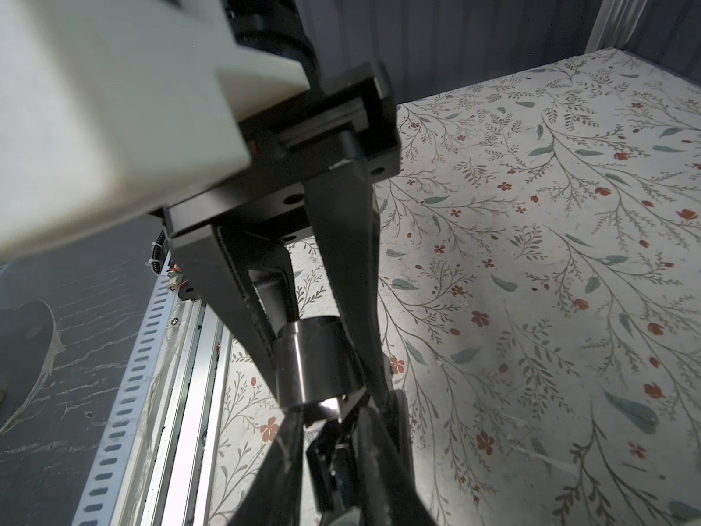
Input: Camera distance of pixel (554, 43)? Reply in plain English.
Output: By my estimate, pixel (554, 43) is 615 millimetres from the camera.
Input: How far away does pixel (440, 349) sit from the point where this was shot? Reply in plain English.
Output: From where the picture was taken, pixel (440, 349) is about 297 millimetres away.
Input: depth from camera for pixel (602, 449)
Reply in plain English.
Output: Looking through the camera, pixel (602, 449) is about 236 millimetres away.
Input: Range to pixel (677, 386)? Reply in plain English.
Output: Looking through the camera, pixel (677, 386) is about 253 millimetres away.
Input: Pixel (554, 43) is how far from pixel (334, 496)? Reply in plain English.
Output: Straight-line distance, pixel (334, 496) to pixel (554, 43): 825 millimetres.
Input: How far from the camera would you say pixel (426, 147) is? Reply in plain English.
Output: The depth at pixel (426, 147) is 497 millimetres.
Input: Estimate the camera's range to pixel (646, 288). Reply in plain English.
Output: Relative to the camera, pixel (646, 288) sits at a depth of 303 millimetres.
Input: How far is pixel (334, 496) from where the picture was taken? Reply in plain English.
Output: From where the picture was taken, pixel (334, 496) is about 88 millimetres away.
